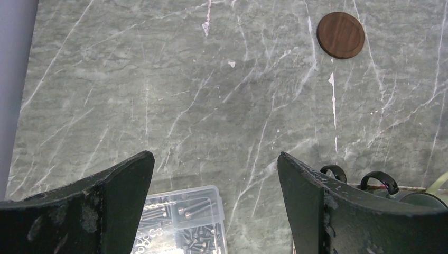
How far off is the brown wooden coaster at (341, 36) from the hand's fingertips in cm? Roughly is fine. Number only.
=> 39
